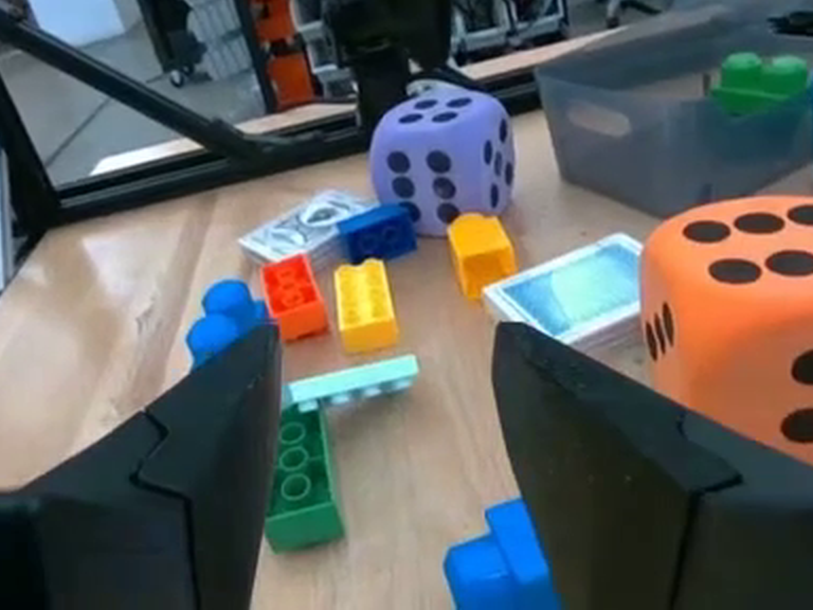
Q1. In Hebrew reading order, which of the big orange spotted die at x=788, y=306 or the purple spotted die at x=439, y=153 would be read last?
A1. the purple spotted die

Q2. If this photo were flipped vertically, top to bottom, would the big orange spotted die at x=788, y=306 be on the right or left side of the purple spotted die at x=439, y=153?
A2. right

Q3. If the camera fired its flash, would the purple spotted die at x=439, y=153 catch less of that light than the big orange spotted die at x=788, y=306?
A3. yes

